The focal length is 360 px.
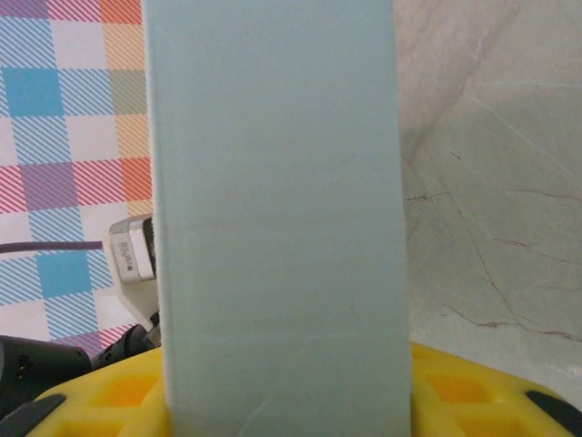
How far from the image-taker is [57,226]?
69.7cm

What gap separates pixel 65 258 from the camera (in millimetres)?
707

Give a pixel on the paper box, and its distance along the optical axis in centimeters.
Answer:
[277, 209], 6.0 centimeters

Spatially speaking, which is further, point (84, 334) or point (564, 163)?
point (84, 334)

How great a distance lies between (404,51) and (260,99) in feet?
0.378

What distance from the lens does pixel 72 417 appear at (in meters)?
0.059

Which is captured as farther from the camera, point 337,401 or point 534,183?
point 534,183

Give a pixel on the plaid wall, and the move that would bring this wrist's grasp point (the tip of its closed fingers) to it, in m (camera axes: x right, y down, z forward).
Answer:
(64, 109), offset (-0.431, -0.247, 0.590)

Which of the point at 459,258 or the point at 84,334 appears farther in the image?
the point at 84,334

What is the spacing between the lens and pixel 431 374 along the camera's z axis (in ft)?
0.231

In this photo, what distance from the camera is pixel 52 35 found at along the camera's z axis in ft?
2.182

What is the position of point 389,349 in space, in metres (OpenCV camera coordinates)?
(0.017, 0.022, 0.060)

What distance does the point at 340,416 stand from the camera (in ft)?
0.198

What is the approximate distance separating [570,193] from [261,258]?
3.53 inches

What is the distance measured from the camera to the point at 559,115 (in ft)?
0.314

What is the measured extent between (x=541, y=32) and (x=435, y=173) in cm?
5.6

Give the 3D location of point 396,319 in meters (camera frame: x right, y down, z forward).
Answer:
(0.019, 0.017, 0.060)

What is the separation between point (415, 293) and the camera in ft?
0.529

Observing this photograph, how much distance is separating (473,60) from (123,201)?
73.6cm
